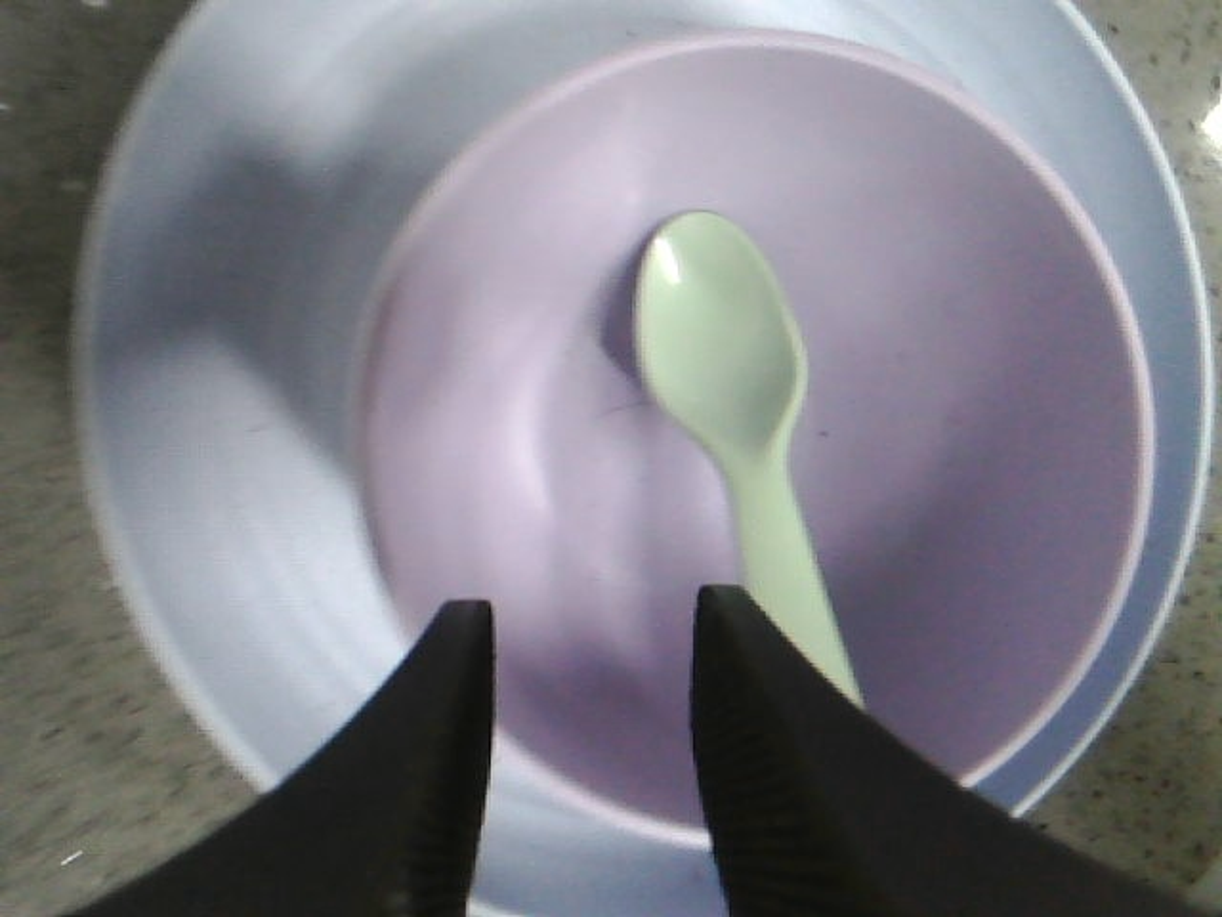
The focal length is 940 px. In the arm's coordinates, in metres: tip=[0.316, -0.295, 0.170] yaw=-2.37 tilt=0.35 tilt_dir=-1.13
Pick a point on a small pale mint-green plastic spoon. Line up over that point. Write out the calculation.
Small pale mint-green plastic spoon: at (718, 339)
Where the gripper would land: (541, 542)
Gap right in the image ≈ 0.035 m
Gap up in the image ≈ 0.042 m
Image right, in the arm's axes = (cos(yaw), sin(yaw)) = (cos(-2.37), sin(-2.37)) = (-0.717, -0.697)
Image up, in the arm's axes = (-sin(yaw), cos(yaw)) = (0.697, -0.717)
Move = gap right × image right + gap up × image up = 0.035 × (-0.717, -0.697) + 0.042 × (0.697, -0.717) = (0.004, -0.055) m
Goal = tip + move = (0.316, -0.295) + (0.004, -0.055) = (0.320, -0.350) m
Length of the move = √(0.004² + (-0.055)²) = 0.055 m
Lined up to begin with (within 0.02 m)? 0.055 ≥ 0.02, so no
